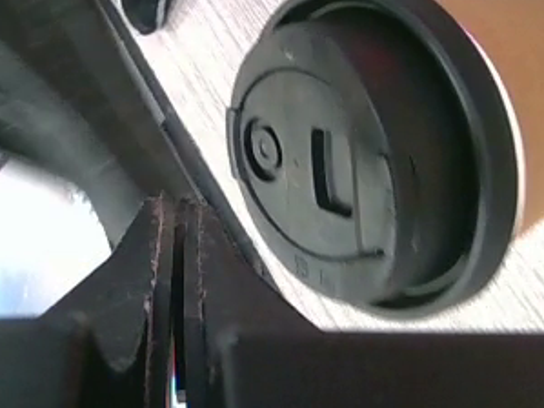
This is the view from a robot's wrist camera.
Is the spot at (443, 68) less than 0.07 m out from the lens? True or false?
False.
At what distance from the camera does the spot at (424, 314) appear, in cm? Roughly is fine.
Along the camera's viewing axis, the spot at (424, 314) is 18 cm out.
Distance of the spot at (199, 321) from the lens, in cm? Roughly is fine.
The camera sees the spot at (199, 321) at a depth of 8 cm.
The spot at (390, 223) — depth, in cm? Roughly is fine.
From where the picture was taken, the spot at (390, 223) is about 16 cm away.
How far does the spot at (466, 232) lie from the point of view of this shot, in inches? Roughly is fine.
From where the picture was taken, the spot at (466, 232) is about 6 in away.
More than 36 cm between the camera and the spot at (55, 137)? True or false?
False.
